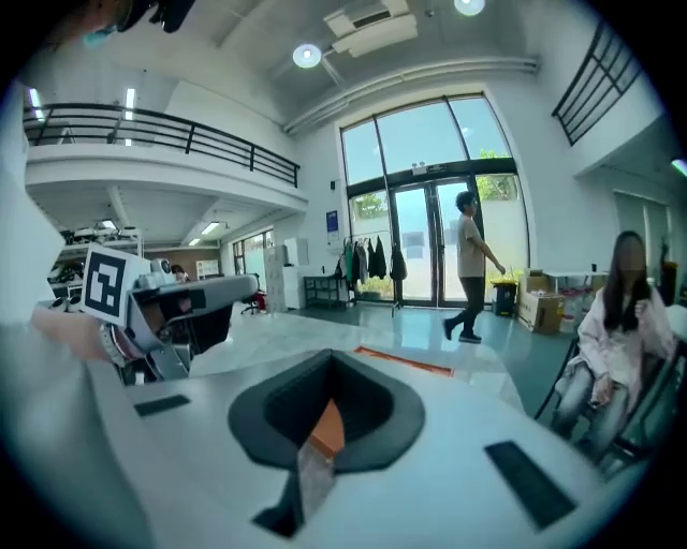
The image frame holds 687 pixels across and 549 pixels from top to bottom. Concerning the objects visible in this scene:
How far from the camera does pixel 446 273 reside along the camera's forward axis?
8.834ft

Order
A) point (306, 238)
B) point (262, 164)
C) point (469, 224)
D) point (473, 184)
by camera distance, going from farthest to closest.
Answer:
point (306, 238) → point (262, 164) → point (473, 184) → point (469, 224)

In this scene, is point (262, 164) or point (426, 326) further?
point (262, 164)

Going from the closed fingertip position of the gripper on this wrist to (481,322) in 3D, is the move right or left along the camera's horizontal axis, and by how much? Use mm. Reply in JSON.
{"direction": "right", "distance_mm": 2163}

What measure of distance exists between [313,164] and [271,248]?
2.362 meters

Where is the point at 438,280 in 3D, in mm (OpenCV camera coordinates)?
(1915, 122, 2780)

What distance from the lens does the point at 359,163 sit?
10.605 ft

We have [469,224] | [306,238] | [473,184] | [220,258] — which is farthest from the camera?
[220,258]

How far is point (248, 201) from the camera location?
9.110ft

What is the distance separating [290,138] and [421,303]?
5141mm

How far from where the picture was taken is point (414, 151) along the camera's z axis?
2.600 metres

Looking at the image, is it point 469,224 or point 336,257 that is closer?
point 469,224

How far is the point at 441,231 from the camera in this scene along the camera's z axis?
263.0 centimetres

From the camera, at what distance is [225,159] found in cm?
223.2

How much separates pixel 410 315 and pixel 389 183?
101.45 inches

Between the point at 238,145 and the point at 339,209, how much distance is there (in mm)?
2487

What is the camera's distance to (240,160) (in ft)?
8.206

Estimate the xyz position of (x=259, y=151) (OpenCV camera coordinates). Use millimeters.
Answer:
(-1676, -2628, 2786)

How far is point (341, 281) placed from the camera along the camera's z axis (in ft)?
11.283

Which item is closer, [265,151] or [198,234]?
[265,151]

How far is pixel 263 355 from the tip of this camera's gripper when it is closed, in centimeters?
53.9

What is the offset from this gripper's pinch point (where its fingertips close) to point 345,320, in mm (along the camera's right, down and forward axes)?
(139, 755, 2660)

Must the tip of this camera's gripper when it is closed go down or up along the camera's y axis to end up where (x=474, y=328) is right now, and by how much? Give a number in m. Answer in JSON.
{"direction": "down", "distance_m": 0.704}

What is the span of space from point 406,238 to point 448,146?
2038 millimetres

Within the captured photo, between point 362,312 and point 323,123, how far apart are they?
4593mm

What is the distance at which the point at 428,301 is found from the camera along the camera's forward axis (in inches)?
114.22

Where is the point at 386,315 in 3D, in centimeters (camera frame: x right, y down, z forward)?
(88.0, 74.6, 276.6)
